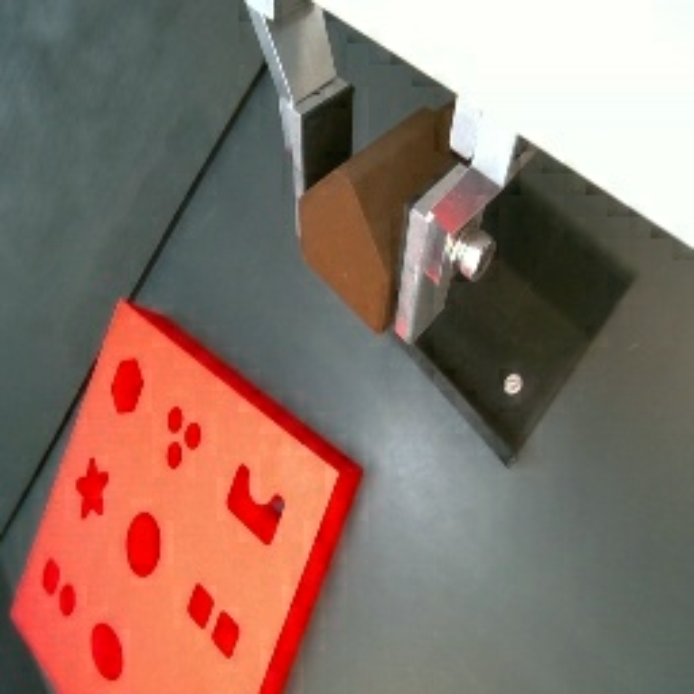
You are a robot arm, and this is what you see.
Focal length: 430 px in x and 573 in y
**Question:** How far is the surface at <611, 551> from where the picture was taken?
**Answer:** 25.1 cm.

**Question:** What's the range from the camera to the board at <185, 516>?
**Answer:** 30.9 cm.

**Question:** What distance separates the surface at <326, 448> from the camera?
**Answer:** 30.5 cm.

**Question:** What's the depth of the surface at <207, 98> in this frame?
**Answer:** 38.5 cm.

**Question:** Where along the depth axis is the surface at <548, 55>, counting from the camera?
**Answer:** 6.5 cm.

